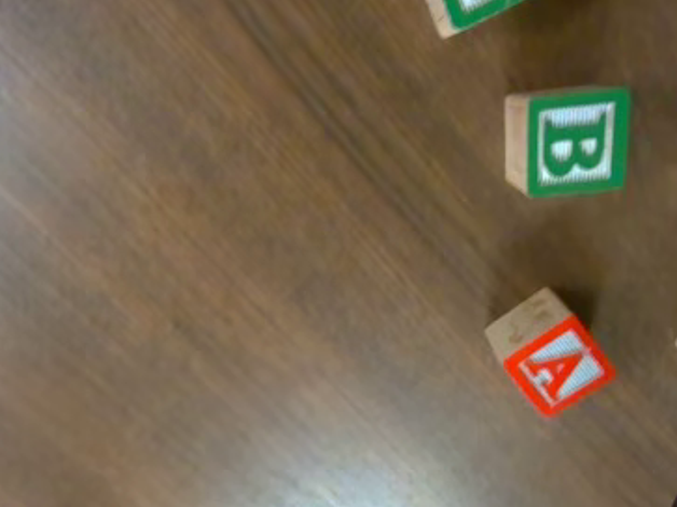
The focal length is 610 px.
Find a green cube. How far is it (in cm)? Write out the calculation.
Location: (567, 123)
Opposite edges: (506, 142), (627, 142)
Size in the image = 627 - 506 = 121 px
True size ≈ 3.7 cm
Distance from the camera = focal length * true size / size in the image = 610 * 3.7 / 121 = 18.7 cm
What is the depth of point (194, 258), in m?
0.237
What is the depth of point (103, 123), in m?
0.219
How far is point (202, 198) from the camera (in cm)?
22.8
